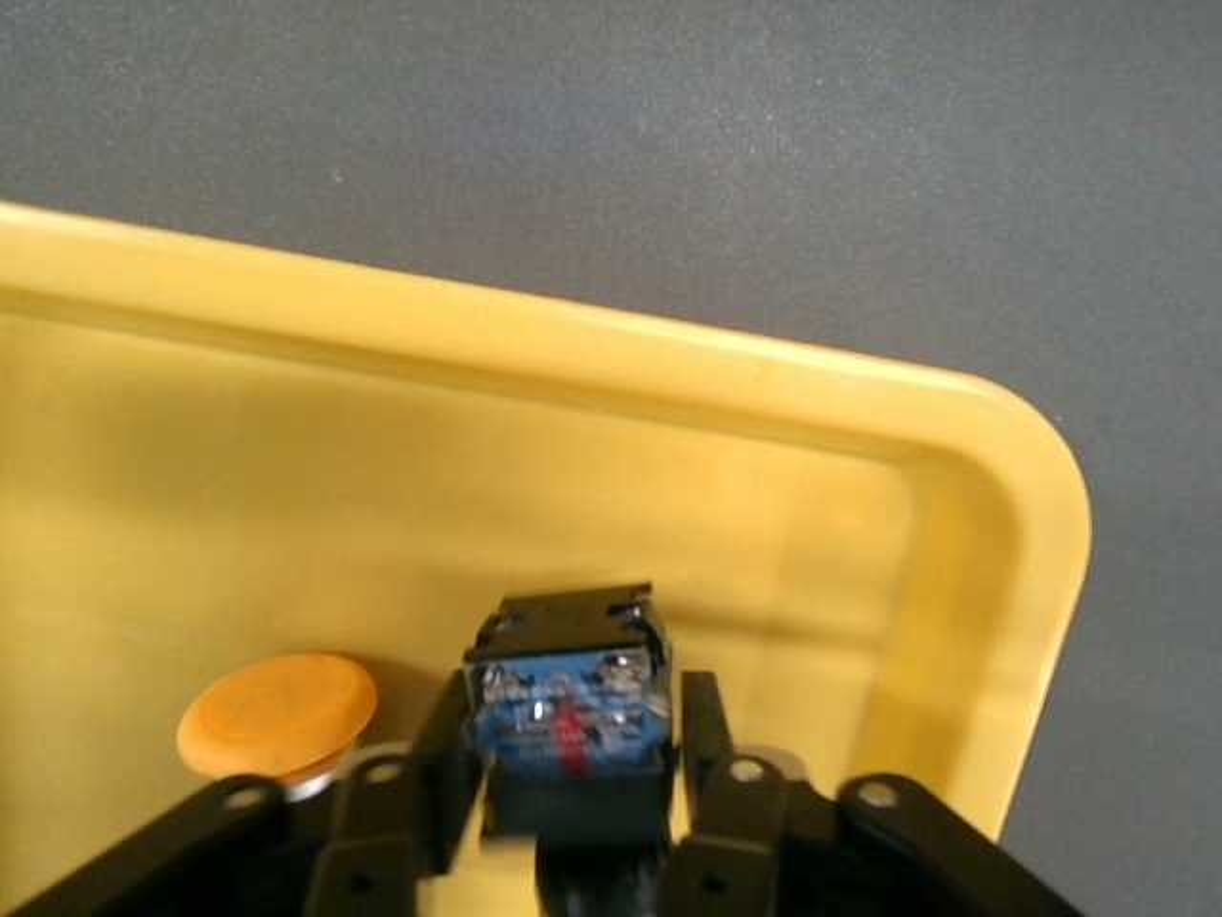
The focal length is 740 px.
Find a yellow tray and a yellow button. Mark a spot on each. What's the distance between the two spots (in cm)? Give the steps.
Yellow tray: at (270, 453), depth ≈ 16.7 cm
Yellow button: at (281, 717), depth ≈ 15.5 cm
Gap across the image ≈ 5.6 cm
Depth gap = 16.7 - 15.5 = 1.2 cm
Distance = √(gap across the image² + depth gap²) = √(5.6² + 1.2²) = 5.7 cm
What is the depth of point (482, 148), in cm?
15.7
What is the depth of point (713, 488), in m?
0.17
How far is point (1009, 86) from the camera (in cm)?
15.9
